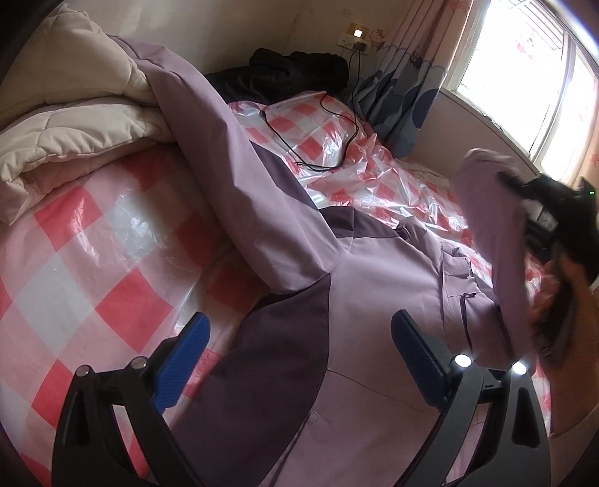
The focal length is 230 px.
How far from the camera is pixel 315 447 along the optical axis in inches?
5.62

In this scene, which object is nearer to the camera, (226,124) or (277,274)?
(226,124)

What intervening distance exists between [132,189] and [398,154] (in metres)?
0.930

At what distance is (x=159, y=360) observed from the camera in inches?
2.57

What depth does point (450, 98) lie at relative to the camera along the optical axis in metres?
0.664

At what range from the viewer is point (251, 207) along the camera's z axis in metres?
0.224

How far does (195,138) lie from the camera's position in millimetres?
204

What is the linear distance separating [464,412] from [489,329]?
42.2 cm

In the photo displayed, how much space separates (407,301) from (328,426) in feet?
0.682

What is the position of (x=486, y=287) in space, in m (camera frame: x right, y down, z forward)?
(0.419, 0.084, 0.387)

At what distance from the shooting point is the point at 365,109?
77.0cm

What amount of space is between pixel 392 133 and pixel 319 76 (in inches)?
14.74

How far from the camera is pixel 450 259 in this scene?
1.390ft

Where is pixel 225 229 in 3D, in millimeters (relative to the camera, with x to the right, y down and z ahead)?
(-88, -25, 259)

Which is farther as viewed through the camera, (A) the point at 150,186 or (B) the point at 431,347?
(A) the point at 150,186

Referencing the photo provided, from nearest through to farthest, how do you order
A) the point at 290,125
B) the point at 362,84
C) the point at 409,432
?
the point at 409,432
the point at 290,125
the point at 362,84

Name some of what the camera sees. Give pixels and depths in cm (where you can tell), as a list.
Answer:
- red-checked plastic sheet (93, 270)
- lilac jacket (377, 299): 28.2 cm
- cream quilt (70, 123)

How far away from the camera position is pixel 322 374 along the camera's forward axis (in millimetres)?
194
